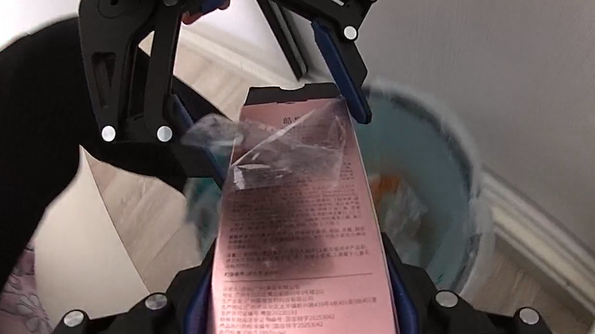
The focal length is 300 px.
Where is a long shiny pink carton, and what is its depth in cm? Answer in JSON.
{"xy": [301, 289], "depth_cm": 9.4}
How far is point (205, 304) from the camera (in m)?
0.092
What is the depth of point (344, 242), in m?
0.105
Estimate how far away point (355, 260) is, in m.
0.099
